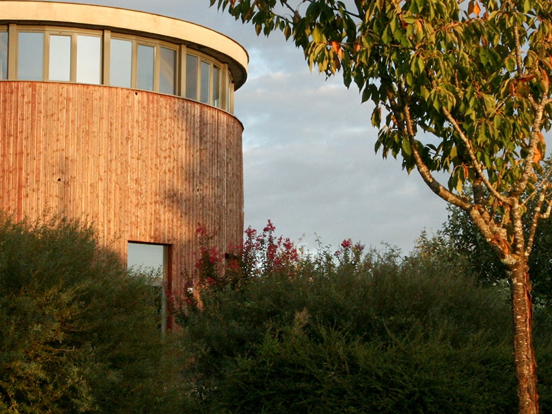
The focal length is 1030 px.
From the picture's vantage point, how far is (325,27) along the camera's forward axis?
252 inches

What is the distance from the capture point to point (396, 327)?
1600cm

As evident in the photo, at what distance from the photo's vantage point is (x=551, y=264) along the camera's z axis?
2237 centimetres

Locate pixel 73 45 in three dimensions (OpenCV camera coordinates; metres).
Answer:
(-4.14, -3.29, 21.18)

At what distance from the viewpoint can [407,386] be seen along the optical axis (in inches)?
553

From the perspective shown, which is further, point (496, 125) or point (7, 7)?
point (7, 7)

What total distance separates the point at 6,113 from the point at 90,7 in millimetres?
2738

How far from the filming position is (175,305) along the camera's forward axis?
68.8 feet

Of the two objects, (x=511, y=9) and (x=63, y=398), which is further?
(x=63, y=398)

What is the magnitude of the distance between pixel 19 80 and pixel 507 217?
16.2m

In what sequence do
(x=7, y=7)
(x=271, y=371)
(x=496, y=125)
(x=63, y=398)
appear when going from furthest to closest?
1. (x=7, y=7)
2. (x=271, y=371)
3. (x=63, y=398)
4. (x=496, y=125)

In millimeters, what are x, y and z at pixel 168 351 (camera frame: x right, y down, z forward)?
(-1485, 1996, 14071)

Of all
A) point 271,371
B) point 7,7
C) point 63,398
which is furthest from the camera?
point 7,7

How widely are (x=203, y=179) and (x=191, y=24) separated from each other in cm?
334

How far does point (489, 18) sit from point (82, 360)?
765 centimetres

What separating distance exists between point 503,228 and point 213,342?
10.3 meters

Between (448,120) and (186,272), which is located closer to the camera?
(448,120)

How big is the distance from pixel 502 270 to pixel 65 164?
10.2m

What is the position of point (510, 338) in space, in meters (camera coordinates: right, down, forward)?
(3.77, 2.11, 16.67)

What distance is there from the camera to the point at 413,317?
1592 cm

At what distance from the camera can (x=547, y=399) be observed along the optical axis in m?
15.3

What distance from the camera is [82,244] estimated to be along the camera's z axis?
529 inches

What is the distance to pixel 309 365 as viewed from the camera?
14.4 meters
